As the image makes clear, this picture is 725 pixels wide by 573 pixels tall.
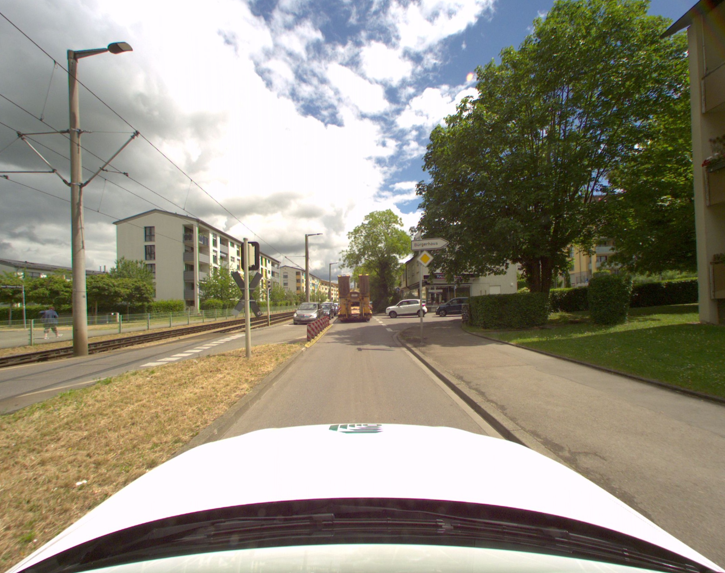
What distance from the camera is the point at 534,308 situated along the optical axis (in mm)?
13558

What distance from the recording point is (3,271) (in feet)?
127

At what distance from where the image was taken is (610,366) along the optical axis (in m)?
6.08

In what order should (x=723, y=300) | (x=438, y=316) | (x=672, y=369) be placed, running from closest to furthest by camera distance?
(x=672, y=369) < (x=723, y=300) < (x=438, y=316)

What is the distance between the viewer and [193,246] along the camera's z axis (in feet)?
152

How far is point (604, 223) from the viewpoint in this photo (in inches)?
568

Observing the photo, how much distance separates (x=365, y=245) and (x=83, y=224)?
98.0 ft

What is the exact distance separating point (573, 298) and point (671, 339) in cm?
1352

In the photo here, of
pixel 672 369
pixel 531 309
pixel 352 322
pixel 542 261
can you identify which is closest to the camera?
pixel 672 369

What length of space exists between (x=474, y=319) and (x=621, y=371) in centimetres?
919

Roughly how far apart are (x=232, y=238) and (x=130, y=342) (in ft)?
154

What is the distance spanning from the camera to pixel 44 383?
235 inches

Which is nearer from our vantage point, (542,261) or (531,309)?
(531,309)

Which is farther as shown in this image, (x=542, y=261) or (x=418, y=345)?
(x=542, y=261)

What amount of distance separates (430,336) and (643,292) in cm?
1701

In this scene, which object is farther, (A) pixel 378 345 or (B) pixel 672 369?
(A) pixel 378 345

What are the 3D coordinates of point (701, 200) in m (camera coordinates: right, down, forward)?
(10.24, -2.54, 10.32)

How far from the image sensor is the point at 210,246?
2014 inches

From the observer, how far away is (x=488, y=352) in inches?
330

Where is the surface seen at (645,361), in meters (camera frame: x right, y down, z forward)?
(5.16, 1.37, 6.07)

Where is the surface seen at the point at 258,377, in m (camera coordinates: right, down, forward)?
(-1.97, 1.70, 5.99)

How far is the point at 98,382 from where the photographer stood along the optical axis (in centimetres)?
585

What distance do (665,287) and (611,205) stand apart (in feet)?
45.3
